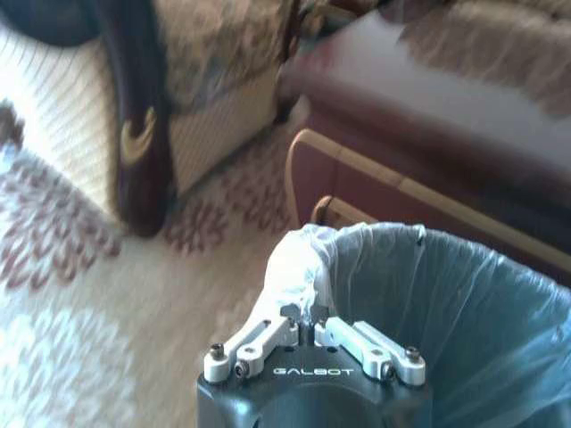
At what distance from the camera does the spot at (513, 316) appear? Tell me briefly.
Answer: The spot at (513, 316) has a depth from the camera of 0.232 m.
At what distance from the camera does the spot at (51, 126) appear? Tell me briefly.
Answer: The spot at (51, 126) has a depth from the camera of 0.859 m.
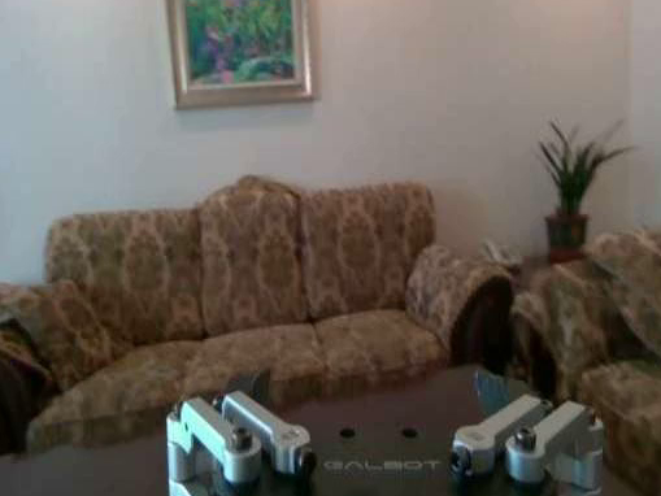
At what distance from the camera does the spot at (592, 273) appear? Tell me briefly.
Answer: The spot at (592, 273) has a depth from the camera of 1.581 m.
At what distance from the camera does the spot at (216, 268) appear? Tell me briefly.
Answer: The spot at (216, 268) has a depth from the camera of 2.241 m.
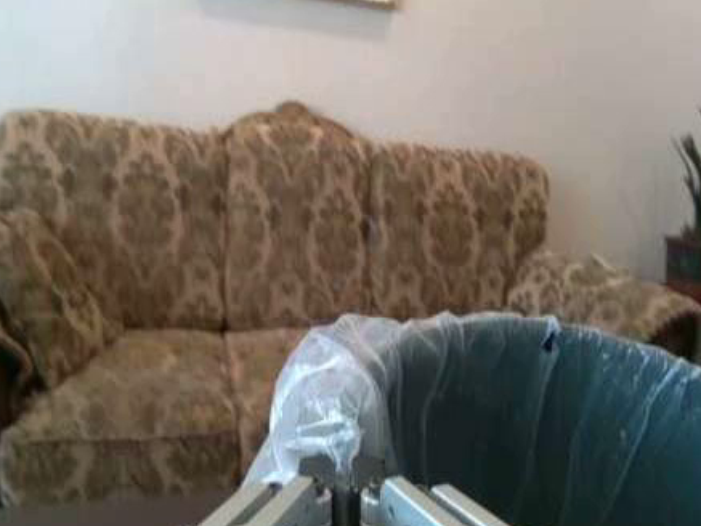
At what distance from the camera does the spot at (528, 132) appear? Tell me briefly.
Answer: The spot at (528, 132) has a depth from the camera of 2.472 m.
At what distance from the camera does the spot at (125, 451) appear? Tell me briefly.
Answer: The spot at (125, 451) has a depth from the camera of 1.124 m.
